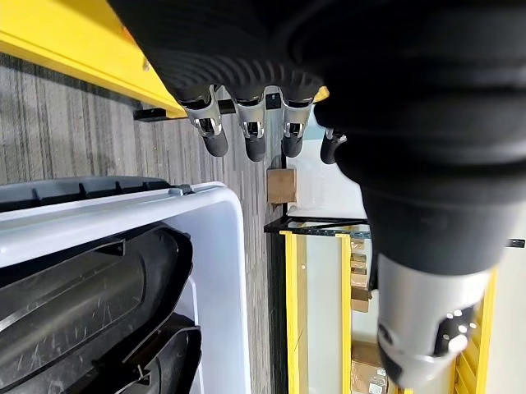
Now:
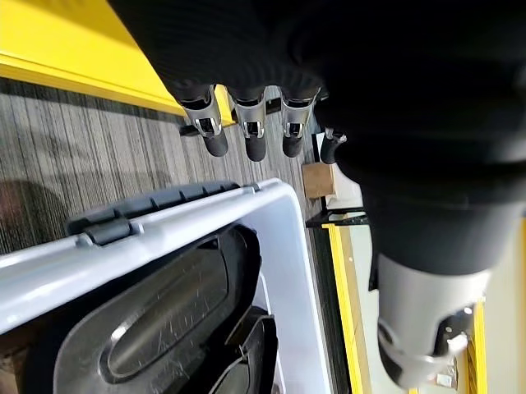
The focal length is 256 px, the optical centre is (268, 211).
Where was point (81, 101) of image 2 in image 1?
[16, 64]
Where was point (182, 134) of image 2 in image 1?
[136, 118]
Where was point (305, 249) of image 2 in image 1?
[243, 258]
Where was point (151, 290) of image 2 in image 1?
[26, 297]
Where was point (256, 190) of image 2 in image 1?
[187, 193]
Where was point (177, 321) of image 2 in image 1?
[63, 334]
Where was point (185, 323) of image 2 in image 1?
[74, 336]
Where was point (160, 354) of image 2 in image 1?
[33, 372]
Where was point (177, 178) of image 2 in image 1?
[123, 165]
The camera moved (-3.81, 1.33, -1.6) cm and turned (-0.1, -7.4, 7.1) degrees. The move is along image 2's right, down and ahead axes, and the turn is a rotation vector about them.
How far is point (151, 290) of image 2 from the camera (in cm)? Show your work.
Same point in image 1: (26, 297)
Lens distortion: small
With the camera's turn undone = (26, 297) rotated by (0.1, 7.4, -7.1) degrees = (93, 312)
Disparity in x = 93 - 151 = -58 px
Pixels from centre = 93 - 268 = -175 px
Depth = (focal length · move right - pixels from centre · move ahead) / disparity = (256 · (-3.81) - (-175) · (-1.6)) / (-58) = (-975.36 - 280) / (-58) = -1255.36 / (-58) = 21.6 cm
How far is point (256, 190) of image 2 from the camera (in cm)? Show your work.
Same point in image 1: (187, 193)
Lens distortion: small
With the camera's turn undone = (187, 193) rotated by (0.1, 7.4, -7.1) degrees = (220, 201)
Disparity in x = 220 - 256 = -36 px
Pixels from centre = 220 - 268 = -48 px
Depth = (focal length · move right - pixels from centre · move ahead) / disparity = (256 · (-3.81) - (-48) · (-1.6)) / (-36) = (-975.36 - 76.8) / (-36) = -1052.16 / (-36) = 29.2 cm
